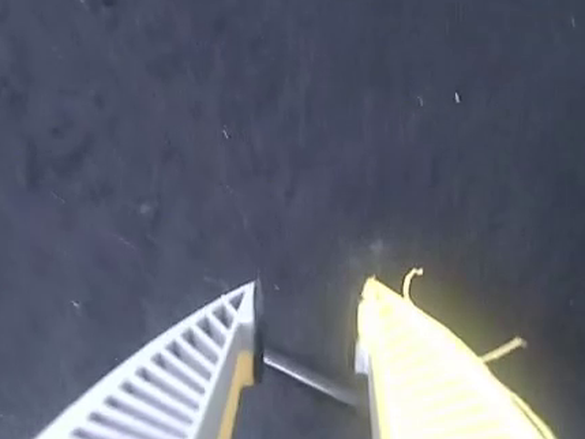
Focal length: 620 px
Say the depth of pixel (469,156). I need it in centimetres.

about 18.1 cm

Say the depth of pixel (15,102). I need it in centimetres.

about 19.8 cm

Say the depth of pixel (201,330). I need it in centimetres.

about 11.0 cm

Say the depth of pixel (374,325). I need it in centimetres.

about 10.7 cm

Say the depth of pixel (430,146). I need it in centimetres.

about 18.3 cm

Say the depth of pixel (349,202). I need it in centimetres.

about 17.9 cm

